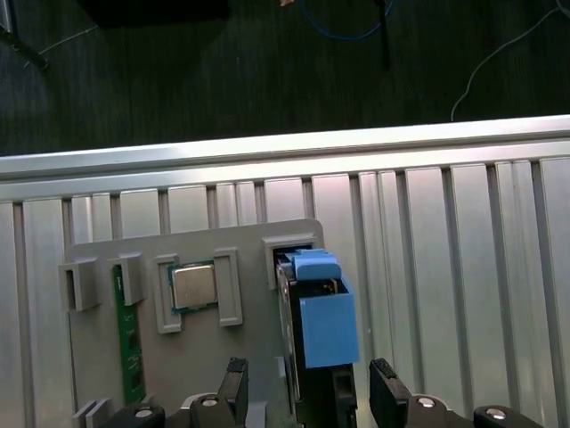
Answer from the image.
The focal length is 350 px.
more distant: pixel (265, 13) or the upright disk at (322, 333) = pixel (265, 13)
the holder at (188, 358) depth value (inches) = 10.8
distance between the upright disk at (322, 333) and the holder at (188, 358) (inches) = 7.2
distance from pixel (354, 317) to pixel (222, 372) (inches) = 7.2
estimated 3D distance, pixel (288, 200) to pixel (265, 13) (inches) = 41.7
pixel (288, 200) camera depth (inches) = 11.4
